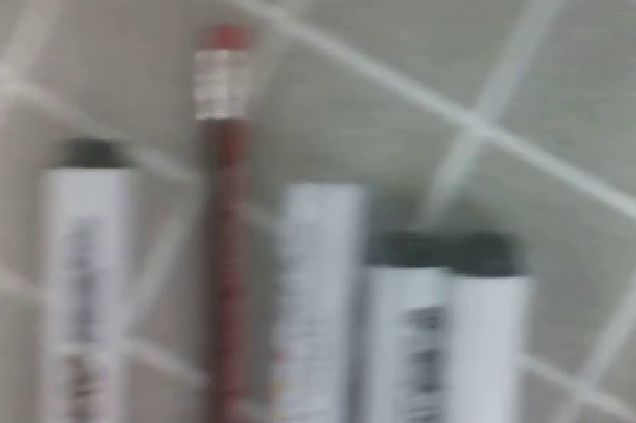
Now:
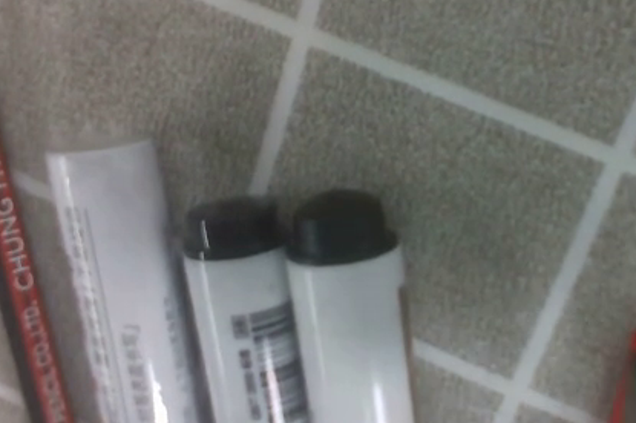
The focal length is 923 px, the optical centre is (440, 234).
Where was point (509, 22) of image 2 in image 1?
[617, 134]
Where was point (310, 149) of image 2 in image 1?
[465, 203]
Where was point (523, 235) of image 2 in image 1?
[606, 277]
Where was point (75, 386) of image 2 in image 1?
[248, 363]
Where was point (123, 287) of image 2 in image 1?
[327, 282]
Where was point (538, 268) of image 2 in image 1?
[613, 302]
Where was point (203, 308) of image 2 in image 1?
[384, 302]
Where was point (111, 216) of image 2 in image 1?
[330, 230]
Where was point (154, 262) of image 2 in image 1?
[351, 267]
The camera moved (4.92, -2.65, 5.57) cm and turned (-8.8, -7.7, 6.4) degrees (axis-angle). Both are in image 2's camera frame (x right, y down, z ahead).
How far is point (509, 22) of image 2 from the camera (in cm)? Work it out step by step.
Same point in image 1: (617, 134)
Lens distortion: small
Without the rotation = (617, 134) rotated by (8.8, 7.7, -6.4) degrees = (736, -47)
Shift in x = 736 - 509 = 227 px
Pixels from centre = 736 - 440 = 296 px
Depth = (focal length · move right - pixels from centre · move ahead) / shift = (923 · 4.92 - 296 · 5.57) / 227 = (4541.16 - 1648.72) / 227 = 2892.44 / 227 = 12.7 cm
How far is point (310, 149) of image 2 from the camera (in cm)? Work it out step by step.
Same point in image 1: (465, 203)
Lens distortion: small
Without the rotation = (465, 203) rotated by (8.8, 7.7, -6.4) degrees = (580, 48)
Shift in x = 580 - 310 = 270 px
Pixels from centre = 580 - 440 = 140 px
Depth = (focal length · move right - pixels from centre · move ahead) / shift = (923 · 4.92 - 140 · 5.57) / 270 = (4541.16 - 779.8) / 270 = 3761.36 / 270 = 13.9 cm
